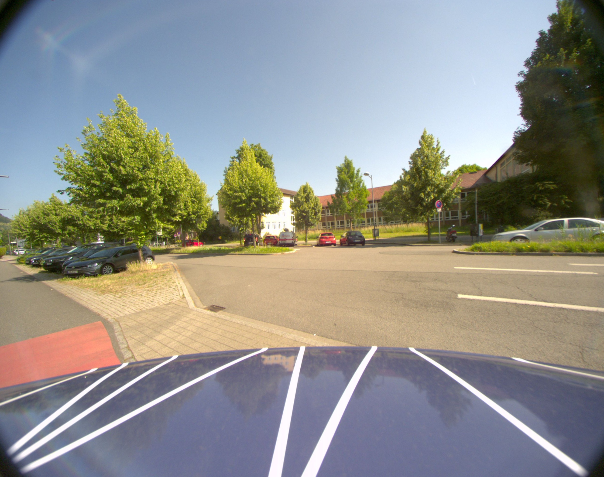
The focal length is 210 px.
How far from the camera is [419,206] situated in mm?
15785

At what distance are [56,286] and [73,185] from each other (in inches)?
178

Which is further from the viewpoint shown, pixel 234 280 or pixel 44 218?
pixel 44 218

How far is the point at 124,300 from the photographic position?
6.29 m

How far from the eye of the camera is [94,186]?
28.7 feet

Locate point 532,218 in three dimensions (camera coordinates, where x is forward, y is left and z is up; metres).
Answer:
(21.55, -23.32, 2.26)

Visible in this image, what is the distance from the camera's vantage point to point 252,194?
15.8 metres

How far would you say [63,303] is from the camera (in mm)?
6350

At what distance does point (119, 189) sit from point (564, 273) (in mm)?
16471

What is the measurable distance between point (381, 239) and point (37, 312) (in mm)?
25407

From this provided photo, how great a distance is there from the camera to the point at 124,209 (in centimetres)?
933

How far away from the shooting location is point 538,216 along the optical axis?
2133cm

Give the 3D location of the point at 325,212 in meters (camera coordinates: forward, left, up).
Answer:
(60.69, -6.50, 8.13)

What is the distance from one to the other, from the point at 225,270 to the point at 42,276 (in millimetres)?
11513

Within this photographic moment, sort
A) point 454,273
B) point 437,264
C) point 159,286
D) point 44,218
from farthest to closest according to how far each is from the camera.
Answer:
point 44,218 → point 437,264 → point 159,286 → point 454,273

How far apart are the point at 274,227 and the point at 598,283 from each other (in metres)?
53.5

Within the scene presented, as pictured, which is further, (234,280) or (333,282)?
(234,280)

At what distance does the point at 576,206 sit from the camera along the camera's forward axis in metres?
21.0

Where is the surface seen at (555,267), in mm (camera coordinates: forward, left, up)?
(6569, -7821, -832)

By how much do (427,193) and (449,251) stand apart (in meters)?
6.34

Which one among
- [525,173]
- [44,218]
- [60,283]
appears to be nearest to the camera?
[60,283]

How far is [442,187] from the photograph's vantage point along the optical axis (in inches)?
620
